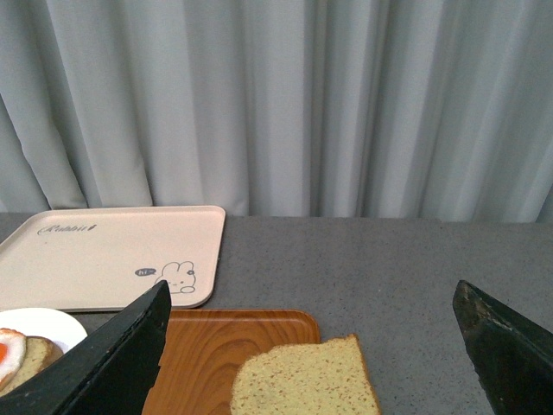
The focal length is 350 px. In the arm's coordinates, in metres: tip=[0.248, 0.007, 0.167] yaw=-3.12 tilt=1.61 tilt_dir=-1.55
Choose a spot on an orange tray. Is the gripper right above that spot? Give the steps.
Orange tray: at (210, 341)
Where the gripper would land: below the image
Gap right in the image ≈ -0.098 m
Gap up in the image ≈ 0.223 m
Image right, in the arm's axes = (cos(yaw), sin(yaw)) = (cos(-3.12), sin(-3.12)) = (-1.000, -0.022)
Image up, in the arm's axes = (-sin(yaw), cos(yaw)) = (0.022, -1.000)
Move = gap right × image right + gap up × image up = -0.098 × (-1.000, -0.022) + 0.223 × (0.022, -1.000) = (0.103, -0.221) m
New position = tip + move = (0.248, 0.007) + (0.103, -0.221) = (0.351, -0.214) m
Length of the move = √(0.103² + (-0.221)²) = 0.244 m
Lined up (within 0.02 m)? 0.244 ≥ 0.02, so no
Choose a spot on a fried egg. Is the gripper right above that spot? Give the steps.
Fried egg: at (12, 341)
Where the gripper would land: below the image
Gap right in the image ≈ -0.305 m
Gap up in the image ≈ 0.187 m
Image right, in the arm's axes = (cos(yaw), sin(yaw)) = (cos(-3.12), sin(-3.12)) = (-1.000, -0.022)
Image up, in the arm's axes = (-sin(yaw), cos(yaw)) = (0.022, -1.000)
Move = gap right × image right + gap up × image up = -0.305 × (-1.000, -0.022) + 0.187 × (0.022, -1.000) = (0.309, -0.180) m
New position = tip + move = (0.248, 0.007) + (0.309, -0.180) = (0.557, -0.173) m
Length of the move = √(0.309² + (-0.180)²) = 0.358 m
Lined up (within 0.02 m)? 0.358 ≥ 0.02, so no
